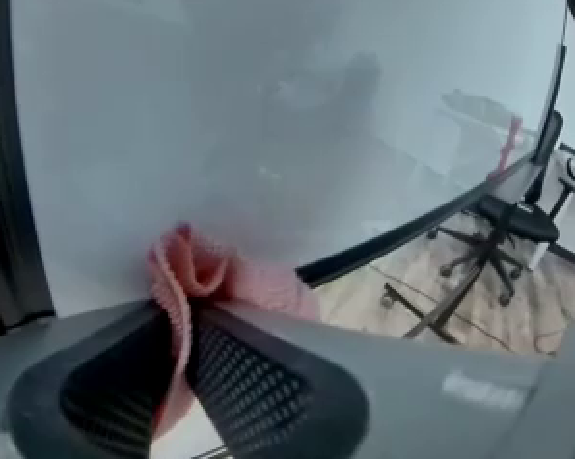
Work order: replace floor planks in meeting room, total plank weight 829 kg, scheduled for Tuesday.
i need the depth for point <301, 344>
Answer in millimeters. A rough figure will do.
84 mm
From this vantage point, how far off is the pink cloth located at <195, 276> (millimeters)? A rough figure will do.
108 mm
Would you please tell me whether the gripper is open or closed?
The gripper is closed on a piece of fabric.
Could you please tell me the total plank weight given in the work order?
829 kg
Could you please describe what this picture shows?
A gripper holds a pink cloth against a whiteboard-like surface, with a black office chair on a wood-look floor to the right.
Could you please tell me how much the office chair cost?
I can't tell from the photo.
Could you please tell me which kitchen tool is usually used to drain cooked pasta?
A colander
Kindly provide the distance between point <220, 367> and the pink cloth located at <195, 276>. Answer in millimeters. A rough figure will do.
33 mm
